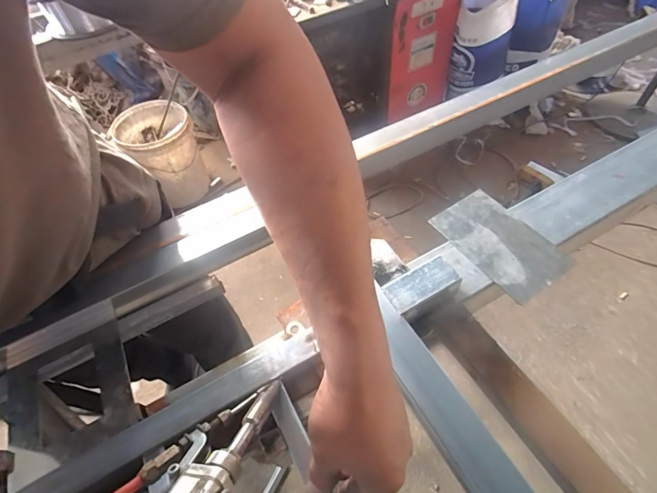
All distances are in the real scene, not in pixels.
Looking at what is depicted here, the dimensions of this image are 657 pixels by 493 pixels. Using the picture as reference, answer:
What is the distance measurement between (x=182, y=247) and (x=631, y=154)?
65.1 cm

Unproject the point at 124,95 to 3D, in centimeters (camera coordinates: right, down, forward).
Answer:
(-112.5, -83.3, 200.9)

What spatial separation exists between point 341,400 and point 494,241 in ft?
1.052

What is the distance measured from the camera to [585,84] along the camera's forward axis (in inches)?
70.83

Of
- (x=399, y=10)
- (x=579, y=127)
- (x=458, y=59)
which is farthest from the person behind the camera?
(x=579, y=127)

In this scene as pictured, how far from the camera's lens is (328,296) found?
249 mm

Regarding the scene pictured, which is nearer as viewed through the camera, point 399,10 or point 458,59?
point 399,10

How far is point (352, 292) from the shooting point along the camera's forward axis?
0.247m

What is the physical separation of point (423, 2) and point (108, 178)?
1273mm

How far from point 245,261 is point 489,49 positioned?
1.250 meters

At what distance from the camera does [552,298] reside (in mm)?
1228

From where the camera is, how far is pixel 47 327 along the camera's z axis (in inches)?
16.17

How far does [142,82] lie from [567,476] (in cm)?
234.0

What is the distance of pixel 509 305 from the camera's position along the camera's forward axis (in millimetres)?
1221

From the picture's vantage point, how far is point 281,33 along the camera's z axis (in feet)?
0.754

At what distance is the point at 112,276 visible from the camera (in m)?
0.438

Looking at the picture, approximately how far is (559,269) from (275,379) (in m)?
0.356

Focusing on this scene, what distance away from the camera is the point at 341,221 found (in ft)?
0.818

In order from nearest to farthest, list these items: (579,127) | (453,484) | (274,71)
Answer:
(274,71)
(453,484)
(579,127)

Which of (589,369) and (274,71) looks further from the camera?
(589,369)

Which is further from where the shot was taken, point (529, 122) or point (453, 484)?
point (529, 122)

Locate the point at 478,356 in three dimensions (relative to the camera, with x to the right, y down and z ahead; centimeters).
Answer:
(19.3, 14.1, 46.7)

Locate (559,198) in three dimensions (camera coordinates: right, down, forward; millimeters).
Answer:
(320, -67, 504)
